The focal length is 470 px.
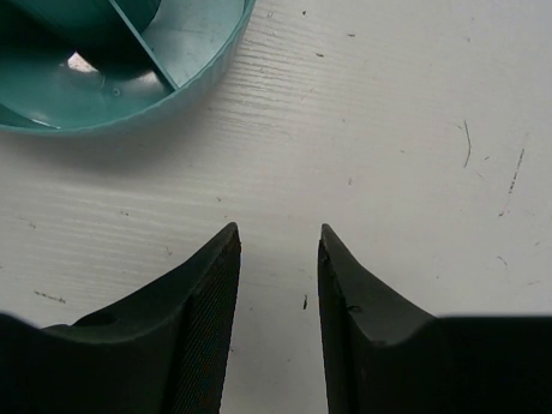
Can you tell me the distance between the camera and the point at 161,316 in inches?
3.18

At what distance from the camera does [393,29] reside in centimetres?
26.6

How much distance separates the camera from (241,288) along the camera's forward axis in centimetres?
26.9

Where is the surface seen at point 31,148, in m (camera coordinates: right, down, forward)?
(-0.126, -0.031, 0.246)

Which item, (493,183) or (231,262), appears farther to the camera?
(493,183)

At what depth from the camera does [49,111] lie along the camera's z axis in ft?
0.73

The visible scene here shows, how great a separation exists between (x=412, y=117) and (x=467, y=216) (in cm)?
7.1

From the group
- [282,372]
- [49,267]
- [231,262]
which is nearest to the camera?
[231,262]

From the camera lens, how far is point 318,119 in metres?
0.27

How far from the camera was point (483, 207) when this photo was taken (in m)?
0.28

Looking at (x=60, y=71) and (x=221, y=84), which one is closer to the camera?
(x=60, y=71)

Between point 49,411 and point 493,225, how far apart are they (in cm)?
28.8

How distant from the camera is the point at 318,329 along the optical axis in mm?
278

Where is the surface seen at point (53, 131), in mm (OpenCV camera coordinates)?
(-75, -26, 159)

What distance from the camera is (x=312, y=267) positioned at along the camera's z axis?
0.896 feet

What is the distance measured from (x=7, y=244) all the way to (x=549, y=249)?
0.32 meters

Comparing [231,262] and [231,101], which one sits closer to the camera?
[231,262]

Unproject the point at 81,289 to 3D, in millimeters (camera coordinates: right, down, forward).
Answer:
(-104, 44, 257)

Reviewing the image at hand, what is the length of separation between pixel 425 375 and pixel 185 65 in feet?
0.71

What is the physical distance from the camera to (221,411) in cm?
27.5

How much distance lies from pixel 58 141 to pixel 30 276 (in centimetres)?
7.3

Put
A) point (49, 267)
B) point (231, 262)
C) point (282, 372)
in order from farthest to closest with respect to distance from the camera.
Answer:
point (282, 372) → point (49, 267) → point (231, 262)

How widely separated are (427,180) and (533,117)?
81 millimetres
